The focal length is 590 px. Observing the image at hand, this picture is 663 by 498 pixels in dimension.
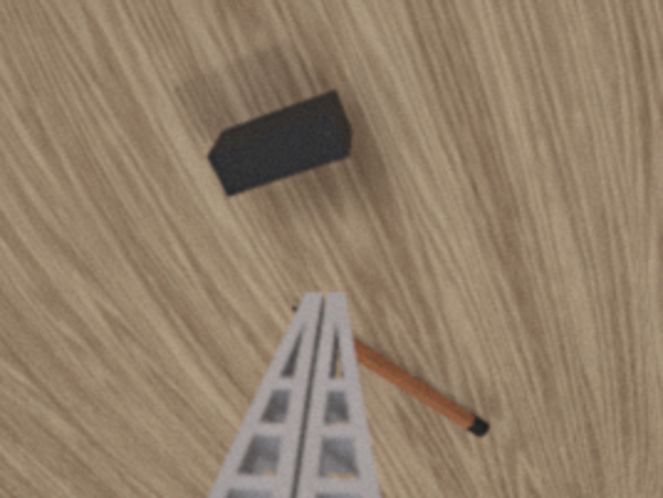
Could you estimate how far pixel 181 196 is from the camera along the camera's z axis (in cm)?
24.6

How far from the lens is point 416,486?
13.79 inches

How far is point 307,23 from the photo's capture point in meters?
0.20

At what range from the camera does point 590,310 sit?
10.42 inches

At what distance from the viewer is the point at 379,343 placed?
0.930 ft

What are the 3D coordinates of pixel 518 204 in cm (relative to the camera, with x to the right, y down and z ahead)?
(7.7, -1.9, 23.6)

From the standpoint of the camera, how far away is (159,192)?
0.24 metres

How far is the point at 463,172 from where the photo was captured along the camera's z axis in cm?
23.0

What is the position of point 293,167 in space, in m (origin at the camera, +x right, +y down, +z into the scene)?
(-0.014, -0.029, 0.208)

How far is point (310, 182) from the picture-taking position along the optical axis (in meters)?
0.24

